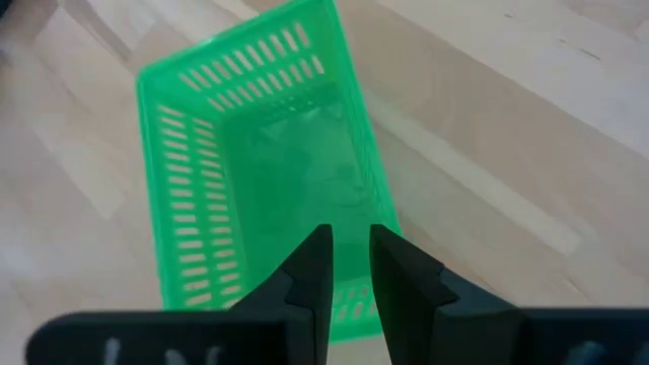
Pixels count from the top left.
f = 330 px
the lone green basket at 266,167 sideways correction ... Left 2 in
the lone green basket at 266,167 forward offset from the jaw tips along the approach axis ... 4 in
